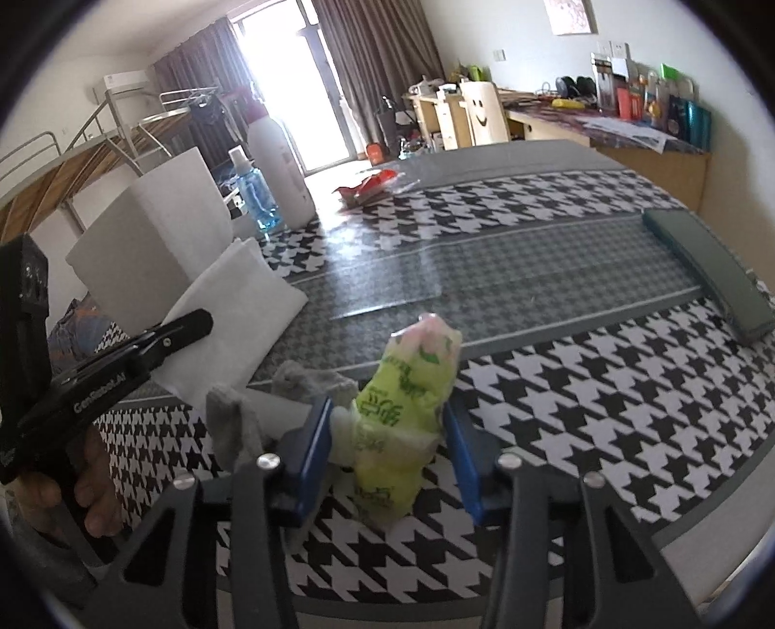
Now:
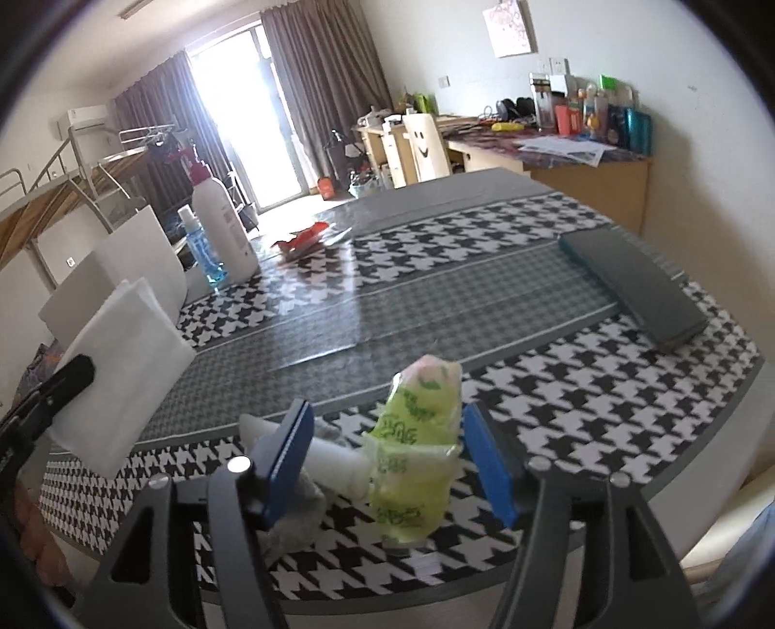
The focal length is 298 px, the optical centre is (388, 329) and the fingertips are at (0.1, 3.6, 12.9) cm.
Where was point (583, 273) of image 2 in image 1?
[668, 251]
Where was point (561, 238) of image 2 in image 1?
[644, 212]
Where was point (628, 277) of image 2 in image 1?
[713, 260]
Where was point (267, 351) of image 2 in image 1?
[329, 297]
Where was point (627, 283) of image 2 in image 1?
[712, 267]
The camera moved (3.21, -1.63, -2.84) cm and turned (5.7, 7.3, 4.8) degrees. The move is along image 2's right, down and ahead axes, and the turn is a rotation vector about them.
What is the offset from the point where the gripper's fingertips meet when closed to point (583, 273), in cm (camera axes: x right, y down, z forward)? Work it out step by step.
Same point in image 1: (668, 251)
Lens distortion: too large to triangulate
Depth: about 22.1 cm
Right of the camera: about 17.5 cm
Down from the camera: about -5.0 cm
Offset = (right, down, depth) - fingertips = (17.5, -5.0, 22.1) - (0.1, 3.6, 12.9) = (17.4, -8.6, 9.2) cm
Would closing now pinch that exact spot? no
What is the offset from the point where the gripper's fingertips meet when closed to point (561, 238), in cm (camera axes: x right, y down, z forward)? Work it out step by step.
Same point in image 1: (644, 212)
Lens distortion: too large to triangulate
Depth: about 24.5 cm
Right of the camera: about 16.9 cm
Down from the camera: about -8.9 cm
Offset = (right, down, depth) - fingertips = (16.9, -8.9, 24.5) - (0.1, 3.6, 12.9) = (16.8, -12.5, 11.6) cm
Would closing now pinch that exact spot? no
